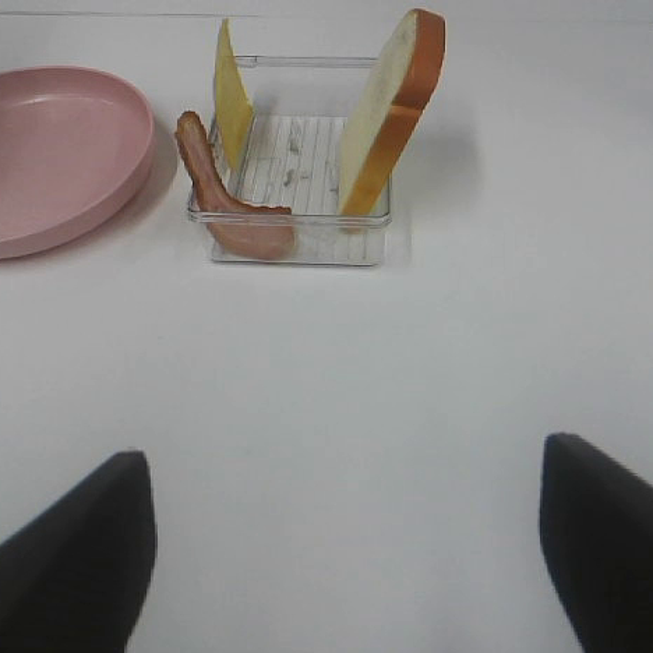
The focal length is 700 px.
fingertips to the bread slice near (402, 80), forward component along the approach axis only? Roughly 33.5 centimeters.
Find the gripper displacement, left-right and up-down in the camera view, that aligns it with the bread slice near (402, 80). The move is 4.6 centimeters right and 5.1 centimeters up.
How far should the end effector advance along its axis to be level with the bacon strip near (267, 243)? Looks like 35.1 centimeters.
sideways move needed to align with the bacon strip near (267, 243)? 3.9 centimeters left, approximately.
